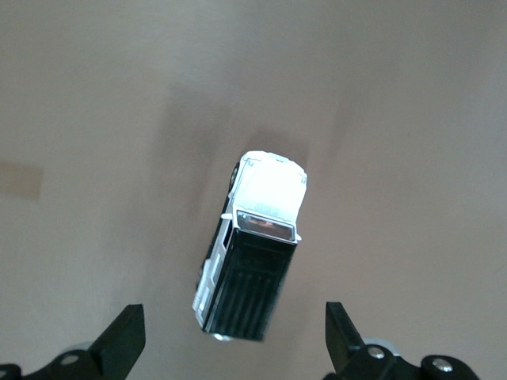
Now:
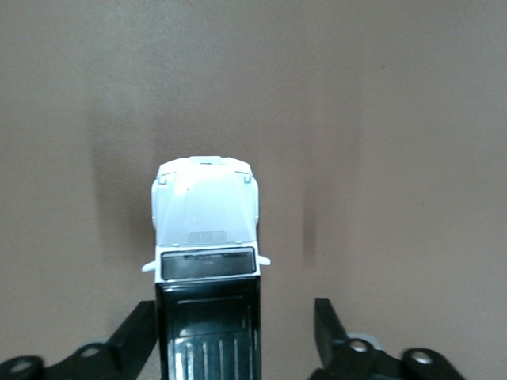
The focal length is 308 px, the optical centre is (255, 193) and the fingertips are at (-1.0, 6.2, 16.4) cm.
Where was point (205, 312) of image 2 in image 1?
[257, 255]
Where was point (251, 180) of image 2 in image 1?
[305, 182]
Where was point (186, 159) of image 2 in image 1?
[266, 153]
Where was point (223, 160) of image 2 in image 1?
[290, 162]
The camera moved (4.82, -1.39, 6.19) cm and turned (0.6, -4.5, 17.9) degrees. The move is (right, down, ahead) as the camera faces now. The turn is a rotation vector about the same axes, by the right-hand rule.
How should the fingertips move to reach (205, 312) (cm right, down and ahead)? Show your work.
Same point in image 1: (257, 255)
Lens distortion: small
With the camera's turn undone = (257, 255) rotated by (-0.6, 4.5, -17.9) degrees = (301, 251)
Parallax in x = 301 - 205 = 96 px
Pixels from centre = 301 - 255 = 46 px
Depth = (focal length * move right - pixels from centre * move ahead) / parallax = (308 * 4.82 - 46 * 6.19) / 96 = (1484.56 - 284.74) / 96 = 1199.82 / 96 = 12.5 cm
Right of the camera = (x - centre x) * depth / focal length = (205 - 255) * 12.5 / 308 = -2.0 cm
Down from the camera = (y - centre y) * depth / focal length = (312 - 193) * 12.5 / 308 = 4.8 cm
Offset = (right, down, depth) - fingertips = (-2.0, 4.8, 12.5) - (-1.0, 6.2, 16.4) = (-1.0, -1.4, -3.9) cm
Between the fingers? maybe
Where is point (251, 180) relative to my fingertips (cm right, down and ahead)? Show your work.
Same point in image 1: (305, 182)
Lens distortion: small
With the camera's turn undone = (305, 182) rotated by (-0.6, 4.5, -17.9) degrees = (324, 166)
Parallax in x = 324 - 251 = 73 px
Pixels from centre = 324 - 255 = 69 px
Depth = (focal length * move right - pixels from centre * move ahead) / parallax = (308 * 4.82 - 69 * 6.19) / 73 = (1484.56 - 427.11) / 73 = 1057.45 / 73 = 14.5 cm
Right of the camera = (x - centre x) * depth / focal length = (251 - 255) * 14.5 / 308 = -0.2 cm
Down from the camera = (y - centre y) * depth / focal length = (180 - 193) * 14.5 / 308 = -0.6 cm
Offset = (right, down, depth) - fingertips = (-0.2, -0.6, 14.5) - (-1.0, 6.2, 16.4) = (0.8, -6.8, -1.9) cm
Between the fingers? no
